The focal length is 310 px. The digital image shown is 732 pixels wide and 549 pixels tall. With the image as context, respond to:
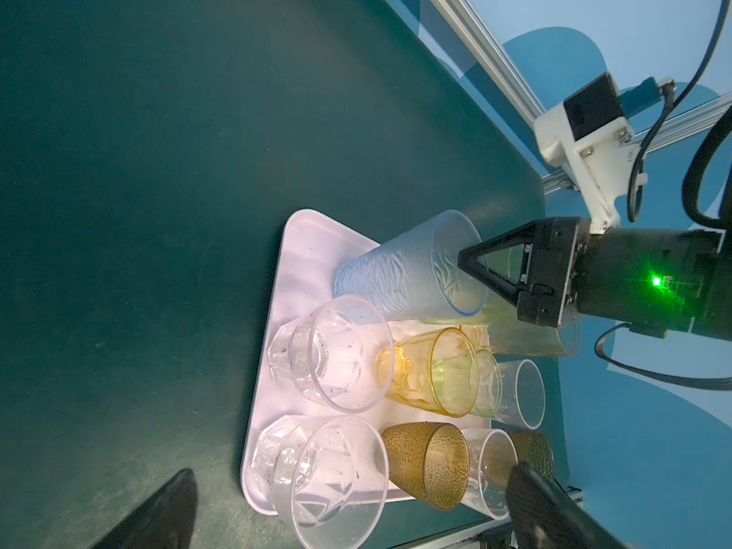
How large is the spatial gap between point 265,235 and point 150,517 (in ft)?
0.811

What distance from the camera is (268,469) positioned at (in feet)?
0.749

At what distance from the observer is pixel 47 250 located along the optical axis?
0.190 metres

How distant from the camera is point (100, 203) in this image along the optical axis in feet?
0.702

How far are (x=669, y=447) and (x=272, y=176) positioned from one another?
0.863 meters

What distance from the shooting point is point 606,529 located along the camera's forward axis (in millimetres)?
637

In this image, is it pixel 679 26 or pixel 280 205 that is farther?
pixel 679 26

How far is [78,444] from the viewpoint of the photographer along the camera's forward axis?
17.8 cm

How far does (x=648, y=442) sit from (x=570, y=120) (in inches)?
29.32

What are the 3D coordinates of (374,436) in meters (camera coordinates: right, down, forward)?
(0.006, 0.116, 0.228)

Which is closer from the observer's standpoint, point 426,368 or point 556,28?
point 426,368

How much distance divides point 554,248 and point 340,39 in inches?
14.92

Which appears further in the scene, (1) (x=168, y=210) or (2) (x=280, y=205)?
(2) (x=280, y=205)

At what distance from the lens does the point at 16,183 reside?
0.617 ft

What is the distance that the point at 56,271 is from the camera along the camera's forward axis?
0.191 meters

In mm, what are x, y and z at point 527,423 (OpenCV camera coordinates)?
(213, 184, 401)

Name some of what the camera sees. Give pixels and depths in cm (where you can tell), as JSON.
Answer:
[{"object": "blue glass", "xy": [404, 271]}, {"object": "tray", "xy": [299, 247], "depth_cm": 31.2}]

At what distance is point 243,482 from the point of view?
0.746ft
